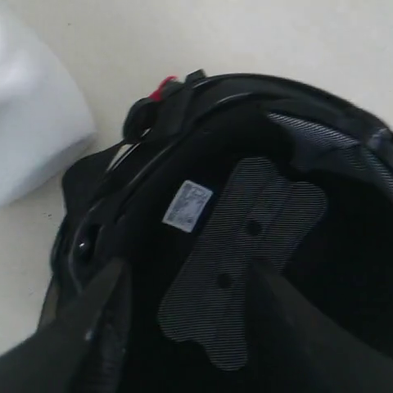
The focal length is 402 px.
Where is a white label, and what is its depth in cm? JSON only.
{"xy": [188, 205], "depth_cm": 32.2}
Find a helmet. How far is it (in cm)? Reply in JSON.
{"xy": [324, 213], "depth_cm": 30.4}
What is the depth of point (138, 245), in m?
0.307
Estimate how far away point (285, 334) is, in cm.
7.8
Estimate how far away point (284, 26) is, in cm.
39.2
